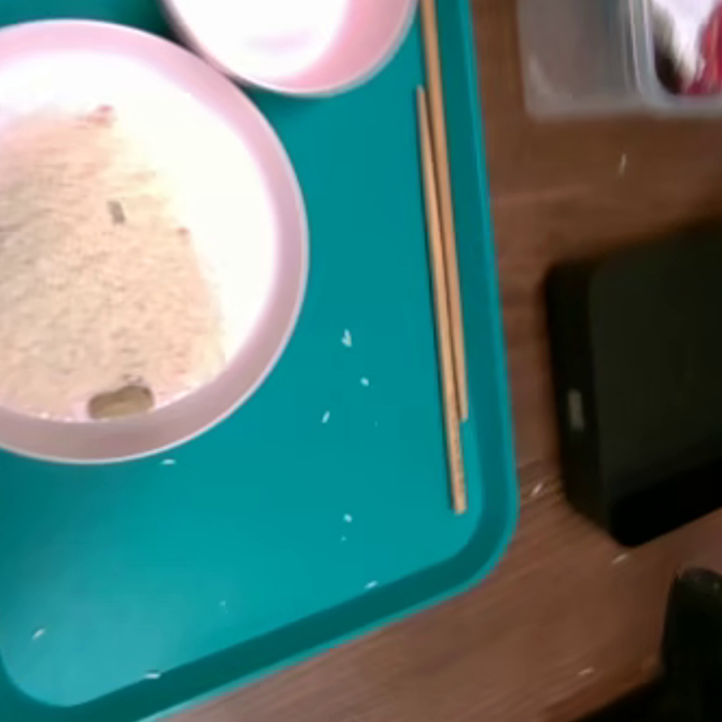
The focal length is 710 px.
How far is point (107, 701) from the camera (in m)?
0.347
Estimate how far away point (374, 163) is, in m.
0.370
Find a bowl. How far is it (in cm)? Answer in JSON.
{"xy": [61, 66], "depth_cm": 29.2}
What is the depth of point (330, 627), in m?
0.390
